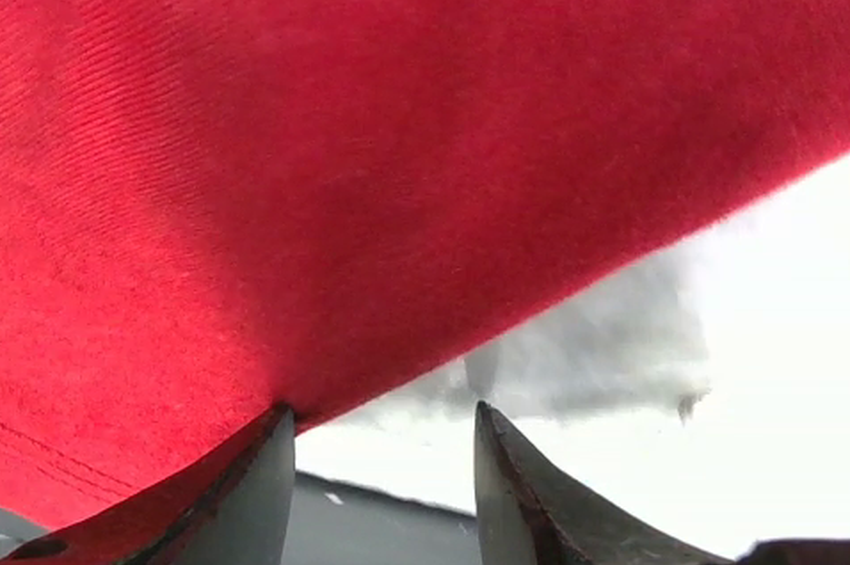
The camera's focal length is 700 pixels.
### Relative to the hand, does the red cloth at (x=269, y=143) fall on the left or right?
left

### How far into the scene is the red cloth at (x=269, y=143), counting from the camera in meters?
roughly 0.097 m

